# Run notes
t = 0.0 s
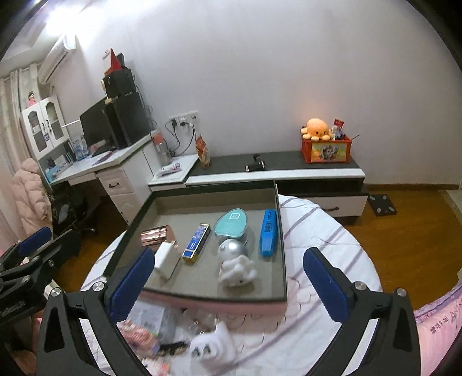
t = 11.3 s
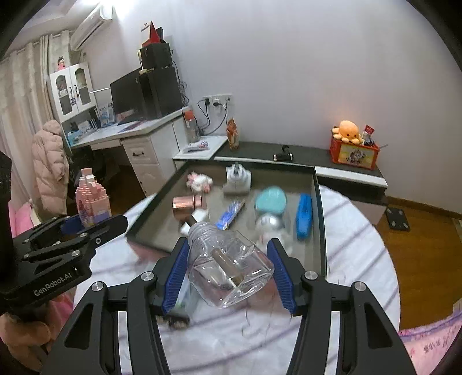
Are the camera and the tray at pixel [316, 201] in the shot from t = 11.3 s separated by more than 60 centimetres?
No.

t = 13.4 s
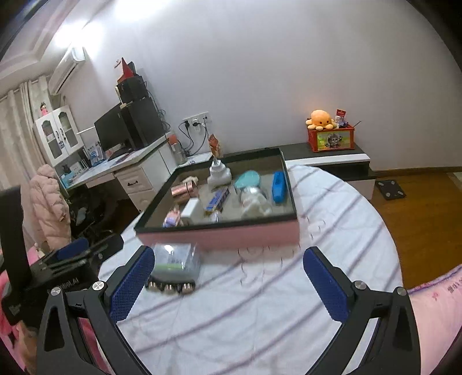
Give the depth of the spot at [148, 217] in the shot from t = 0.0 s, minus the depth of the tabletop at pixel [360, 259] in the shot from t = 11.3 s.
16.3 centimetres.

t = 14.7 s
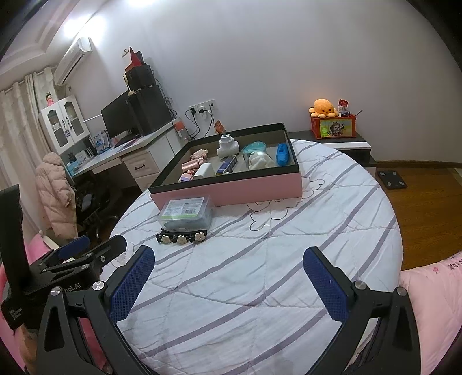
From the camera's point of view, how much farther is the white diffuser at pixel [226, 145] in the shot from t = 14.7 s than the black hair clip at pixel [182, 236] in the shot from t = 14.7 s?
17.5 centimetres.

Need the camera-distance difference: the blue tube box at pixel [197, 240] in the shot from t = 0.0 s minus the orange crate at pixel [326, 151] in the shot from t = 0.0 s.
-68.1 centimetres.

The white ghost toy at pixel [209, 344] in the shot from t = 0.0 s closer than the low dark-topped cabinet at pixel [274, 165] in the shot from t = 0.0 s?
Yes.

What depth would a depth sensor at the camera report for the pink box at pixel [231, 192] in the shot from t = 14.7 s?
29.5 centimetres.

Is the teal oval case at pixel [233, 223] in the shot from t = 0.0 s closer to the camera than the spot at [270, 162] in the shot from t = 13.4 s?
Yes.

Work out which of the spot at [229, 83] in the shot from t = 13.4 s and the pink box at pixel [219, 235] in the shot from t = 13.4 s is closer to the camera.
The pink box at pixel [219, 235] in the shot from t = 13.4 s.

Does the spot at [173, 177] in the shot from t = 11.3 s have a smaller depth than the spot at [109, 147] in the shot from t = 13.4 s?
Yes.

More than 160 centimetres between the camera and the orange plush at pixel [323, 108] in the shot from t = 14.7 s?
No.

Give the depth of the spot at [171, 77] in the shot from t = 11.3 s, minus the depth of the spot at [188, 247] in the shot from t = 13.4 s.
80.6 centimetres.

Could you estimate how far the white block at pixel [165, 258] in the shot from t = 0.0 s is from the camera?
26.0 centimetres.

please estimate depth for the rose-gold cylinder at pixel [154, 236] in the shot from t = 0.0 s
29.3 centimetres.

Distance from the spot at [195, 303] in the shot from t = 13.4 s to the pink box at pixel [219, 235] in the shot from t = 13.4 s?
10.5 centimetres.

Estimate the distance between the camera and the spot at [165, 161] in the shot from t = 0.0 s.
136.1 centimetres.

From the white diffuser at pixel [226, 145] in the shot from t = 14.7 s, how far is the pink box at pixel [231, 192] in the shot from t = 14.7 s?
19.1 centimetres.

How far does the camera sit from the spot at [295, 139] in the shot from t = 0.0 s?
120.3 centimetres.

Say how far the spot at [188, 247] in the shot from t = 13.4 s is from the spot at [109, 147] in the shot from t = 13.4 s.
177.6 centimetres.

